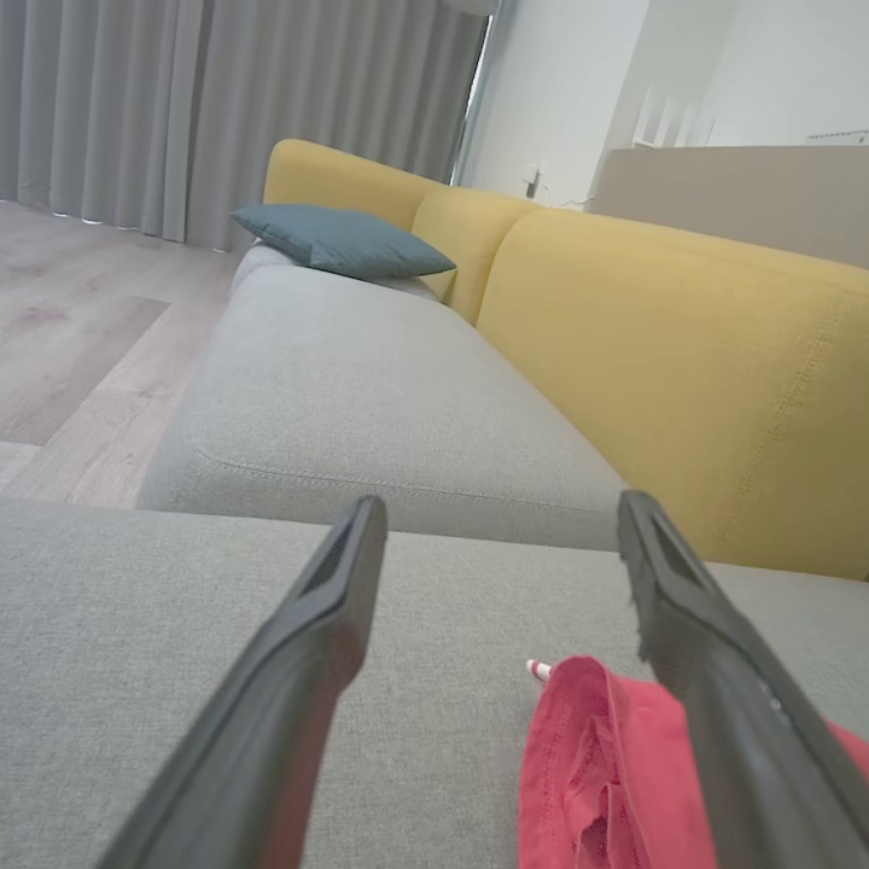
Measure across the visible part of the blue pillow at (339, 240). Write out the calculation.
Real size ≈ 65.0 cm
Edges: (232, 216), (454, 266)
Size in pixels = √((454 - 232)² + (266 - 216)²) = 228 px
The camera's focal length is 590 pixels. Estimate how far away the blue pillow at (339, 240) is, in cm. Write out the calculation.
Depth = focal length · real size / size in pixels = 590 · 65.0 / 228 = 168.2 cm
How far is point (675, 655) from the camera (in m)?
0.080
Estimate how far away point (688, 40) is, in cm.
167.1
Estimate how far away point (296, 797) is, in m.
0.064
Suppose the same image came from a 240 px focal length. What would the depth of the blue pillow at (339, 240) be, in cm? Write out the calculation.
Depth = focal length · real size / size in pixels = 240 · 65.0 / 228 = 68.4 cm
